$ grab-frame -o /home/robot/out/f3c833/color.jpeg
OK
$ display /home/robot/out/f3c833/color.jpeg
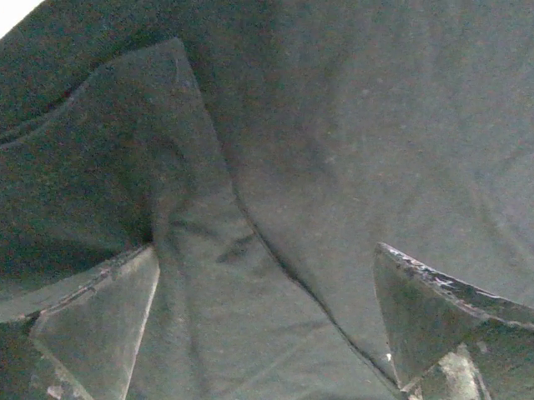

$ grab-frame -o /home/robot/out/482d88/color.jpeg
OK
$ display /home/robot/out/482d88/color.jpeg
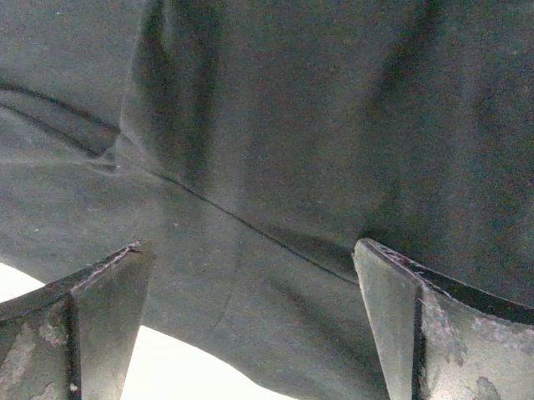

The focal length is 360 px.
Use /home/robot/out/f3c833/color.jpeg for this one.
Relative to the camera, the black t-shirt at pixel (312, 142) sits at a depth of 0.16 m.
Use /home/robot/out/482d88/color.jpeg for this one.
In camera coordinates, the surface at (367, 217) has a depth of 0.15 m.
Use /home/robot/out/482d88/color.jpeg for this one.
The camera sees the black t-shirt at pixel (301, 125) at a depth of 0.14 m.
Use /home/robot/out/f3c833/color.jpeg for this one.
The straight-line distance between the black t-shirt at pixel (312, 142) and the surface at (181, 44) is 0.07 m.
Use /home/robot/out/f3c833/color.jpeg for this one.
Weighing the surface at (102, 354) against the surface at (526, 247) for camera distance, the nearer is the surface at (102, 354).
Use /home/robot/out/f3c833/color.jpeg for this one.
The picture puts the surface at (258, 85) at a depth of 0.13 m.
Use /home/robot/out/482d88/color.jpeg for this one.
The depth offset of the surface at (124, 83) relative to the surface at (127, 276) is 0.03 m.
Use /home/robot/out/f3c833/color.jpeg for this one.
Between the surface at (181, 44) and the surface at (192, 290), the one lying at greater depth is the surface at (192, 290).
